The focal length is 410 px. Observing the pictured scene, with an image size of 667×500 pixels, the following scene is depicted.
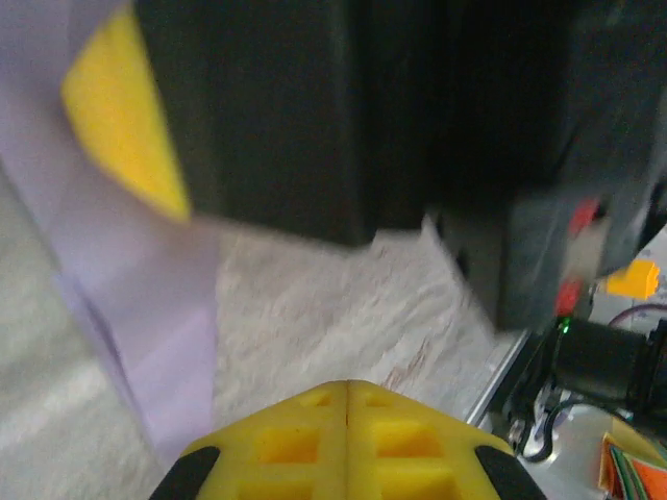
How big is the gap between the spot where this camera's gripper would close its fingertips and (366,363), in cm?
9.2

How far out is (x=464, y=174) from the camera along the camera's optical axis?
7.0cm

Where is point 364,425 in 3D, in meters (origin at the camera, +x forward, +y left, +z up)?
(0.070, -0.004, -0.030)

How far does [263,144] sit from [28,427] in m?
0.090

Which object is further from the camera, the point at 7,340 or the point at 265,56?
the point at 7,340

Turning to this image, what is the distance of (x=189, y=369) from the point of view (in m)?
0.123

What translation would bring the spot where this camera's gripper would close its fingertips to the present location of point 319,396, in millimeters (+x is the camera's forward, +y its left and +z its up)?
(-11, 5, 6)

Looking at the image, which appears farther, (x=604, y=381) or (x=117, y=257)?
(x=604, y=381)

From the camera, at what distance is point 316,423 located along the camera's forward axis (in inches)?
2.80

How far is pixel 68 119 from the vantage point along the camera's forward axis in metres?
0.093

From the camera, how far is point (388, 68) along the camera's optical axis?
0.222 ft

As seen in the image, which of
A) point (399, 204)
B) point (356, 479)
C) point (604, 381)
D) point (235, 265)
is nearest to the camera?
point (356, 479)

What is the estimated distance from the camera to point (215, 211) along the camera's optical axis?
0.076 m

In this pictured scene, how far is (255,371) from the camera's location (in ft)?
0.462

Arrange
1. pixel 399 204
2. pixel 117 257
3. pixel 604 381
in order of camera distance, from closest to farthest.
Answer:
pixel 399 204, pixel 117 257, pixel 604 381

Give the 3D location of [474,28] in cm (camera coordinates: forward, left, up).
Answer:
(6.1, -2.1, 3.4)

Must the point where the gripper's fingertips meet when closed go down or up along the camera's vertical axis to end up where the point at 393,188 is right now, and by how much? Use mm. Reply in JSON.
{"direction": "up", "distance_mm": 47}

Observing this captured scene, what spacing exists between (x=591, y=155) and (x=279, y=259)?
4.18 inches

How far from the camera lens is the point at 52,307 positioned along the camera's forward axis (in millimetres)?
96

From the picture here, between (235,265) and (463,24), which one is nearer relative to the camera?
(463,24)

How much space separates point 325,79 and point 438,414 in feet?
0.197

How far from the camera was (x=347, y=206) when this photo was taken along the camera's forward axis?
74mm

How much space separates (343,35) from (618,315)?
51.7cm

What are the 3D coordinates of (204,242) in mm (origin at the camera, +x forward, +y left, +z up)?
(121, 40, 2)

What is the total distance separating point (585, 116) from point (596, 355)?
0.321 m

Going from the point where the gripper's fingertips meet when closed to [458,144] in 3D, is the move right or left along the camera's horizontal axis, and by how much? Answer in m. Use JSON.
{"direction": "right", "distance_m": 0.020}

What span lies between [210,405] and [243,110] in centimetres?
10.0
